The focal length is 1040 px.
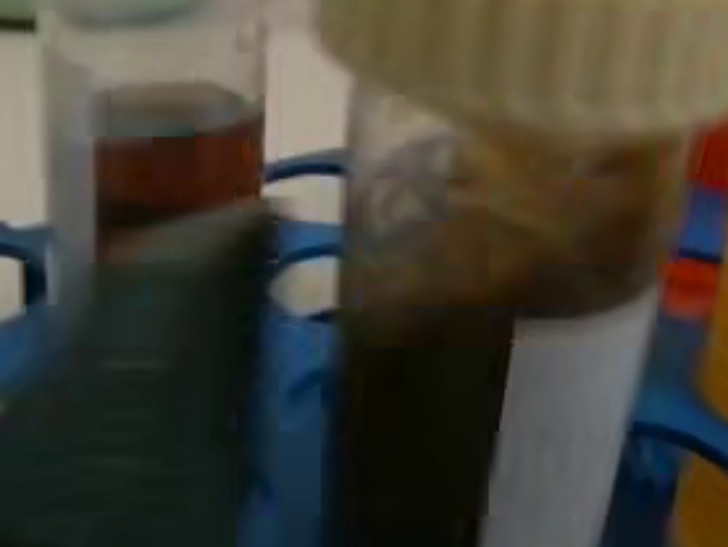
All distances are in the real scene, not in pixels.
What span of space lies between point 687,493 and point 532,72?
93 millimetres

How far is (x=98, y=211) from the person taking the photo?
13.7cm

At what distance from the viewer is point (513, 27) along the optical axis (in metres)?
0.071

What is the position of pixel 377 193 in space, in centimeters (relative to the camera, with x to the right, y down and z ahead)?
(0.1, -0.7, 8.6)

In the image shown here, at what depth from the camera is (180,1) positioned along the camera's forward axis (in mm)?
121

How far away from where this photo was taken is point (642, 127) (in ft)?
0.248

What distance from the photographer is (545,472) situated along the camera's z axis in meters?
0.092

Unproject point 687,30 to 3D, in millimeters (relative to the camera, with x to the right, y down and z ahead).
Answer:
(23, -17, 72)

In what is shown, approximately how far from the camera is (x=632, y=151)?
0.079 meters

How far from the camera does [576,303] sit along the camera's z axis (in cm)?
8.4

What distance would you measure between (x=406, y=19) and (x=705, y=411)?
9.3cm

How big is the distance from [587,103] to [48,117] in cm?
8.5

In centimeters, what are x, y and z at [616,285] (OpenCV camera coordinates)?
(2.1, 0.1, 8.5)

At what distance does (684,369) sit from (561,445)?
73mm

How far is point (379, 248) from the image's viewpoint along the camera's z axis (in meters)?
0.088

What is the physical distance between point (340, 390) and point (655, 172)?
0.036m

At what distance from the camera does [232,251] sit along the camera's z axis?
0.096m
